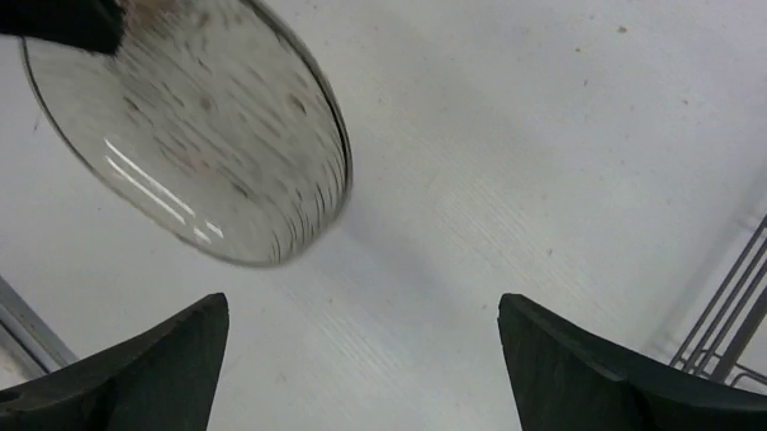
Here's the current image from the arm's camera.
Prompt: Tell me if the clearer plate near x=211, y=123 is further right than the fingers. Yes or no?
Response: No.

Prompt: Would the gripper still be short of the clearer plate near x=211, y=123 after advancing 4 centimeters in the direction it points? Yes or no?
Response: Yes.

